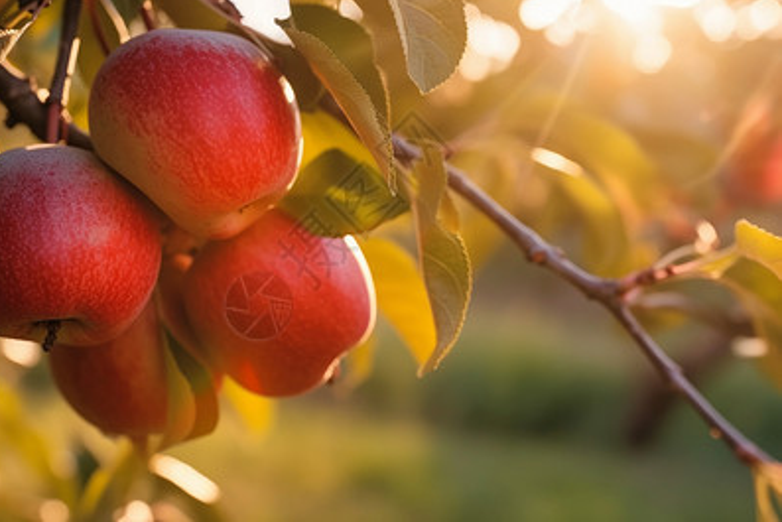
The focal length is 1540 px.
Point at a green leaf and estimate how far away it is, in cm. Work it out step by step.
Position in the image: (440, 253)
Opposite edges: (428, 146), (438, 365)
Apparent size = √((438 − 428)² + (365 − 146)²) = 219 px
True size ≈ 7.9 cm
Depth = focal length × true size ÷ apparent size = 1540 × 7.9 ÷ 219 = 55.6 cm
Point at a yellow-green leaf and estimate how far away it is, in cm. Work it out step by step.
Position in the image: (347, 89)
Opposite edges: (294, 18), (392, 186)
Apparent size = √((392 − 294)² + (186 − 18)²) = 194 px
True size ≈ 6.4 cm
Depth = focal length × true size ÷ apparent size = 1540 × 6.4 ÷ 194 = 50.8 cm
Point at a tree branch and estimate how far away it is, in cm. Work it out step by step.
Position in the image: (601, 296)
Opposite edges: (396, 134), (771, 461)
Apparent size = √((771 − 396)² + (461 − 134)²) = 498 px
True size ≈ 20.7 cm
Depth = focal length × true size ÷ apparent size = 1540 × 20.7 ÷ 498 = 64.0 cm
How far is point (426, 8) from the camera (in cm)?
52.4
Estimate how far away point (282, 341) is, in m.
0.59
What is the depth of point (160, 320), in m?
0.60
